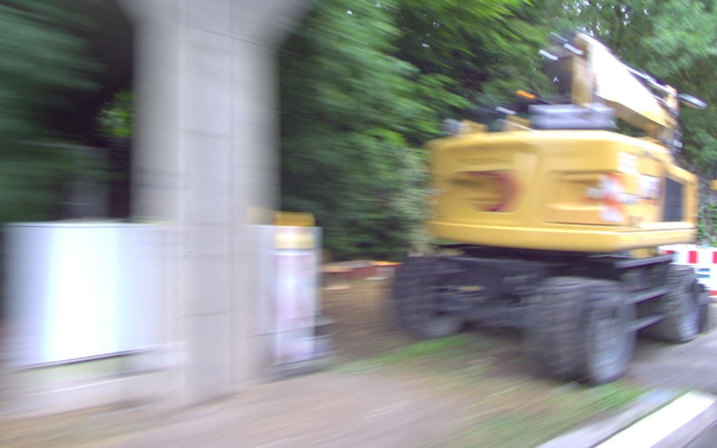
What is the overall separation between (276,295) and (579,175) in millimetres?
3350

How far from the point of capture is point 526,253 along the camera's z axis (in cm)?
693

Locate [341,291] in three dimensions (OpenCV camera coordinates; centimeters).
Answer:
(-27, 103, 835)

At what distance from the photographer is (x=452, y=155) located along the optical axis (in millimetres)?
6317

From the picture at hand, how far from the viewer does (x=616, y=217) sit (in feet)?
17.5

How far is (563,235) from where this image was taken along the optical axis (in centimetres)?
542

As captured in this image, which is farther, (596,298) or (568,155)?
(568,155)

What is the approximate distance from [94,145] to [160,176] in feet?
12.3

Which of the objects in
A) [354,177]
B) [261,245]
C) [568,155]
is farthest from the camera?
[354,177]

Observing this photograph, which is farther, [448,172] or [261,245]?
[448,172]

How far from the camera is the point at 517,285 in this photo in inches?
223

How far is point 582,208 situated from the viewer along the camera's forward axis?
541 cm

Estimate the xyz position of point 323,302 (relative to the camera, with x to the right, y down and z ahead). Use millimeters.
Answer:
(-515, 1126, 7830)

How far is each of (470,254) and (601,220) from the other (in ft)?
5.20

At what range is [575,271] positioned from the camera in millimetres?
6331

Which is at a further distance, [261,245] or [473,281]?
[473,281]

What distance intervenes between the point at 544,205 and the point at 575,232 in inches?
15.9

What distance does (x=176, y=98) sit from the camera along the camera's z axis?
13.9 ft

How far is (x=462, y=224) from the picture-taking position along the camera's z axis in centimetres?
610

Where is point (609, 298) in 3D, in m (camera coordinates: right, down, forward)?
(2.41, 0.69, 5.04)

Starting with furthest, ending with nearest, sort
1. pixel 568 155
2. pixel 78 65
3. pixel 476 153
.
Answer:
1. pixel 476 153
2. pixel 568 155
3. pixel 78 65

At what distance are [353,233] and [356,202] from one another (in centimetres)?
135

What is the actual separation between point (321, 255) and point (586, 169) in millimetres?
5285
